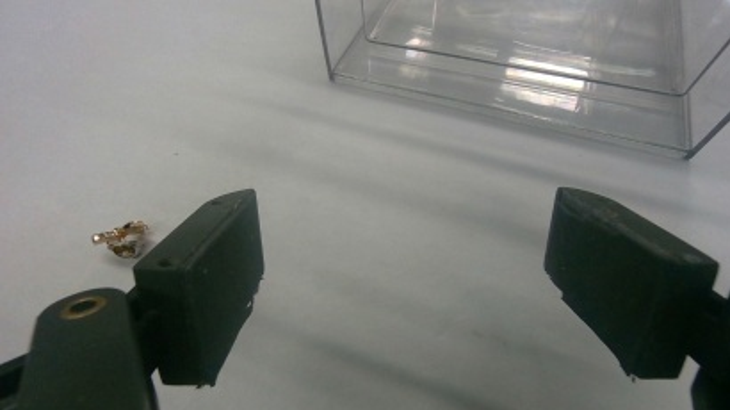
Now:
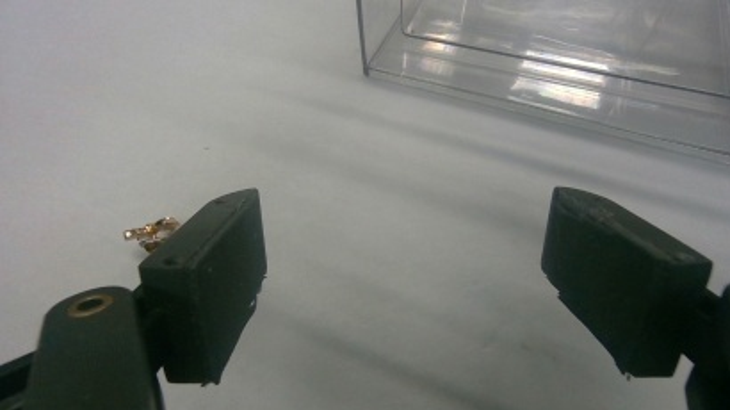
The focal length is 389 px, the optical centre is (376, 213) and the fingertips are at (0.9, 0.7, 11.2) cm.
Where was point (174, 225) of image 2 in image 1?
[142, 228]
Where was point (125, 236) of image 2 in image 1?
[93, 239]
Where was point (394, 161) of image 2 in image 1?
[360, 163]
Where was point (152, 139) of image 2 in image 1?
[121, 146]
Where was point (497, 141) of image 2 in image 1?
[463, 143]
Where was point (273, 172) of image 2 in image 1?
[243, 176]
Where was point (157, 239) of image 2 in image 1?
[125, 243]
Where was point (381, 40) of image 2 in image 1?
[346, 46]
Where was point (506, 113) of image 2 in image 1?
[466, 114]
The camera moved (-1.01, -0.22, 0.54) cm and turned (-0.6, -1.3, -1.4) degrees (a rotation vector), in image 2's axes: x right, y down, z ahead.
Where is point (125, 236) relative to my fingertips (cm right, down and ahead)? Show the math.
Match in image 1: (93, 239)
Lens distortion: small
With the camera's turn undone = (93, 239) rotated by (0.6, 1.3, 1.4) degrees = (106, 228)
Disparity in x = 106 - 125 = -19 px
Pixels from centre = 106 - 376 = -270 px
Depth = (focal length × move right - pixels from centre × move ahead) / disparity = (389 × (-1.01) - (-270) × 0.54) / (-19) = (-392.89 - (-145.8)) / (-19) = -247.09 / (-19) = 13.0 cm
Right of the camera = (x - centre x) × depth / focal length = (125 - 376) × 13.0 / 389 = -8.4 cm
Down from the camera = (y - centre y) × depth / focal length = (236 - 213) × 13.0 / 389 = 0.8 cm
From the fingertips = (right, down, depth) - fingertips = (-8.4, 0.8, 13.0) - (0.9, 0.7, 11.2) = (-9.3, 0.1, 1.8) cm
If I closed now, would that point be between the fingertips? no
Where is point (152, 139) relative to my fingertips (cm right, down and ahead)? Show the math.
Match in image 1: (121, 146)
Lens distortion: small, but there's too little parallax to triangulate reliably
Depth by eye ≈ 16.2 cm
Right of the camera ≈ -9.5 cm
Down from the camera ≈ -3.1 cm
From the fingertips = (right, down, depth) - fingertips = (-9.5, -3.1, 16.2) - (0.9, 0.7, 11.2) = (-10.4, -3.8, 5.0) cm
If I closed now, would that point be between the fingertips? no
